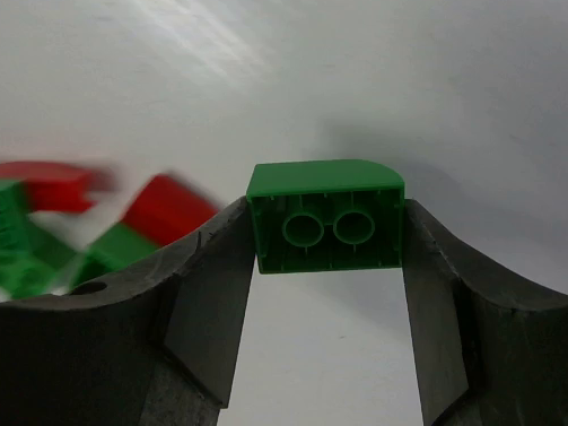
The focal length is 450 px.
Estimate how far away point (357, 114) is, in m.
0.166
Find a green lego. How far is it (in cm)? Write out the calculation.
Position in the image: (326, 216)
Edges: (252, 219), (402, 212)
Size in pixels = sqrt((402 - 252)^2 + (219 - 212)^2) = 150 px
Actual size: about 4.5 cm
Distance from the camera = focal length * actual size / size in pixels = 450 * 4.5 / 150 = 13.5 cm
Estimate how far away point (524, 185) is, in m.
0.170
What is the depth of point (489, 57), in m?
0.152
